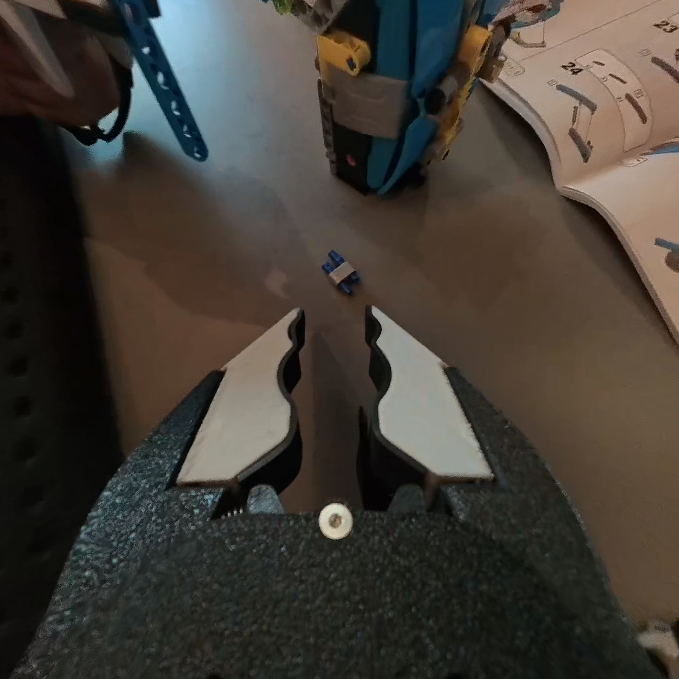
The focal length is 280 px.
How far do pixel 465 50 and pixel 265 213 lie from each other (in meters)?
0.127

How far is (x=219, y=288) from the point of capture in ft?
0.579

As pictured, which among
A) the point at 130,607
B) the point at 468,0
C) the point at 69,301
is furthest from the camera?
the point at 69,301

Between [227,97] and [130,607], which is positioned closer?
[130,607]

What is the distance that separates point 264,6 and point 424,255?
0.818ft

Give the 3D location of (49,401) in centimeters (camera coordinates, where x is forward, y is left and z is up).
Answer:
(14.5, 14.8, -3.2)

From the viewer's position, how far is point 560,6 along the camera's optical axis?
20.0cm

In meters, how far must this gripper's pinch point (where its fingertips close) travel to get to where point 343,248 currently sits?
0.049

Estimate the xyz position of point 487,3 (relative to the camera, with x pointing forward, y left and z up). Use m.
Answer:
(0.106, -0.055, 0.125)

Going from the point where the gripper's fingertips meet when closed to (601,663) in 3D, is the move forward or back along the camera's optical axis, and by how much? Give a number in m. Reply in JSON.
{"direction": "back", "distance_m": 0.115}

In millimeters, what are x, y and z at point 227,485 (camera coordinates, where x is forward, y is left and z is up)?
(62, 24, -32)

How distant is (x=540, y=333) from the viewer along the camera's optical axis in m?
0.158

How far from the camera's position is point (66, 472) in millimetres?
138

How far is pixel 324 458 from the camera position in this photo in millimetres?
150

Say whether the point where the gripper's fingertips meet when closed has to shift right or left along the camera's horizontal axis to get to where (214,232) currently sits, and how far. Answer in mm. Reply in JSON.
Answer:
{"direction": "left", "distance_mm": 81}

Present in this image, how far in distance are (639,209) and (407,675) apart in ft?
0.742

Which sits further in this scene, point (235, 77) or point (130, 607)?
point (235, 77)

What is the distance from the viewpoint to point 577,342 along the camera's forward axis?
156 millimetres

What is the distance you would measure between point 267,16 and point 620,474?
387 millimetres

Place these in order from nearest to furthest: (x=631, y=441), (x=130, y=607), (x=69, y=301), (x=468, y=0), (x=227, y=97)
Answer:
(x=130, y=607) → (x=468, y=0) → (x=631, y=441) → (x=69, y=301) → (x=227, y=97)

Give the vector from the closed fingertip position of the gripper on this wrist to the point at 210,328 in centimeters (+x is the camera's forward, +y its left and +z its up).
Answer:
(1.9, 7.6, -0.8)

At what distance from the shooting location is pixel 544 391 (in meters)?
0.151

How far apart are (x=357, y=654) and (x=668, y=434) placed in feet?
0.634

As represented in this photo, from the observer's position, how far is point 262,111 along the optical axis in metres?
0.205

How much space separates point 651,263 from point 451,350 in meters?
0.114

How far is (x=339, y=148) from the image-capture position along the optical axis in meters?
0.166

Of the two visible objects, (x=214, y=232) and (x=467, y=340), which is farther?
(x=214, y=232)
